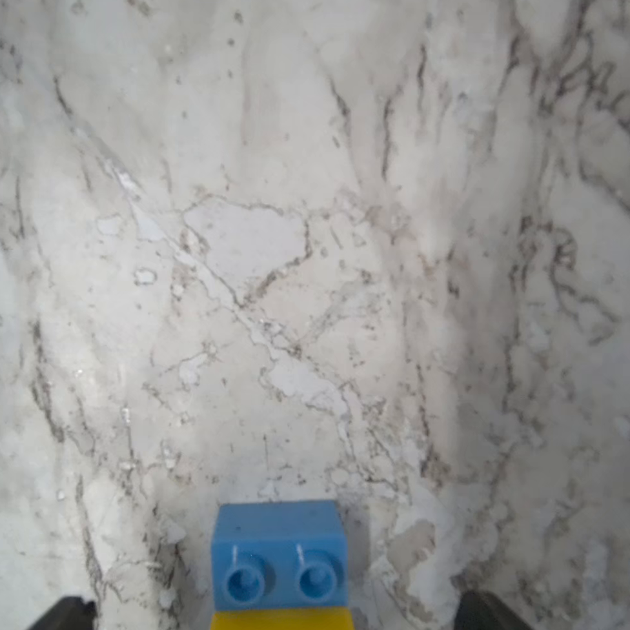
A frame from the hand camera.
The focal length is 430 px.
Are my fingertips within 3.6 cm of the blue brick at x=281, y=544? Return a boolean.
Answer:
true
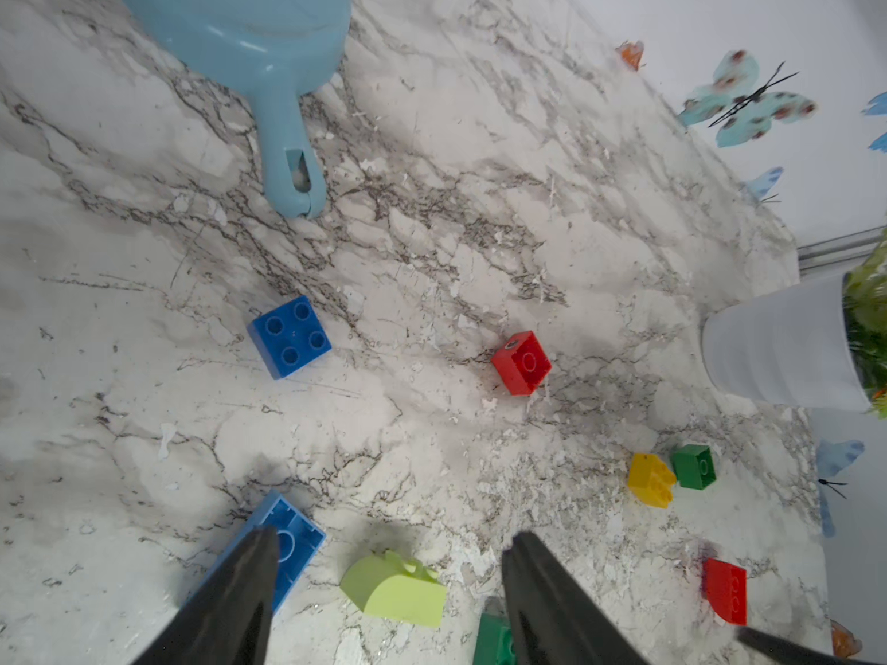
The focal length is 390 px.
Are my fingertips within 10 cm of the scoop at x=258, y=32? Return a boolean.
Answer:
false
